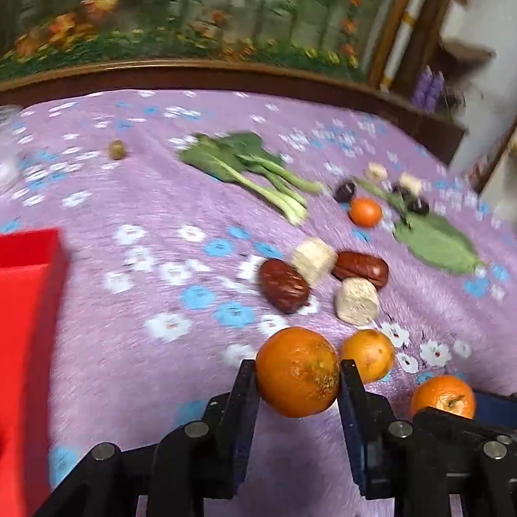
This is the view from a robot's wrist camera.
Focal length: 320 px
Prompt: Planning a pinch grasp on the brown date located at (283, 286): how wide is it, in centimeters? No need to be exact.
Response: 3 cm

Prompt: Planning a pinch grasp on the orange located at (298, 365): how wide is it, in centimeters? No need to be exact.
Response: 3 cm

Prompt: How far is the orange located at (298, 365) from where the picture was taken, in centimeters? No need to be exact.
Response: 10 cm

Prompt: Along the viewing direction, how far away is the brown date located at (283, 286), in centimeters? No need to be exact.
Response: 20 cm

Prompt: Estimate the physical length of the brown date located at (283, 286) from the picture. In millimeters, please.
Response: 41 mm

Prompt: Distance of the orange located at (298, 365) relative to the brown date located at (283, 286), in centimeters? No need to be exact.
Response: 11 cm

